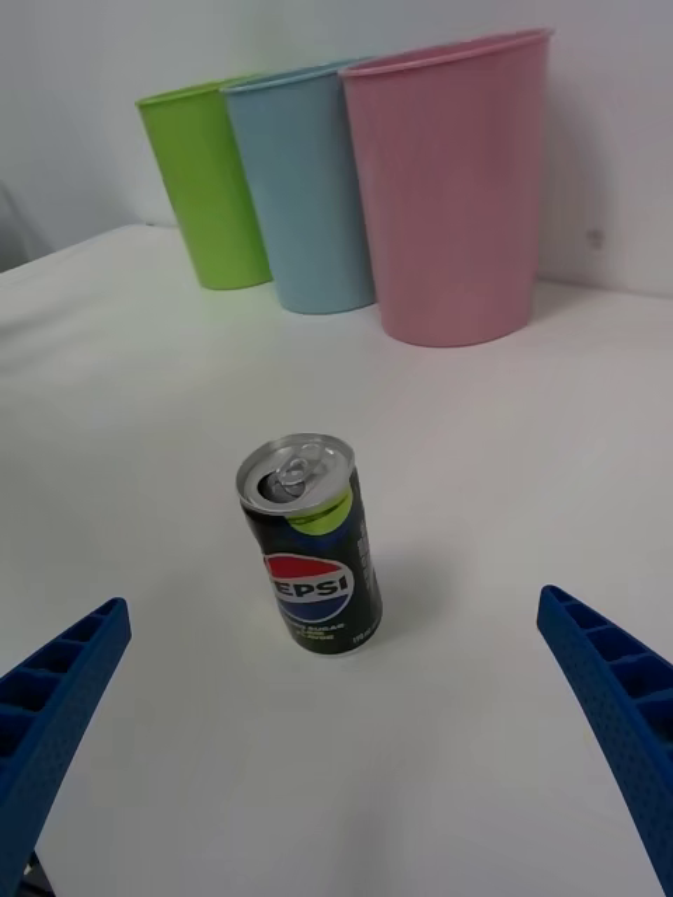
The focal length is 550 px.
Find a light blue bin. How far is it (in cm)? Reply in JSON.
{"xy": [300, 191], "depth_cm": 53.0}
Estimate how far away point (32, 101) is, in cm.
117.5
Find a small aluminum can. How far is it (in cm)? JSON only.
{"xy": [314, 540], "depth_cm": 22.6}
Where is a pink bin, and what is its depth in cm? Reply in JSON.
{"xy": [447, 191], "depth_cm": 42.1}
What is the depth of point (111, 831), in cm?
22.8
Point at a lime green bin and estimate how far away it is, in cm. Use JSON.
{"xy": [208, 182], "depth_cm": 63.9}
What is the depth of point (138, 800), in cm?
23.6
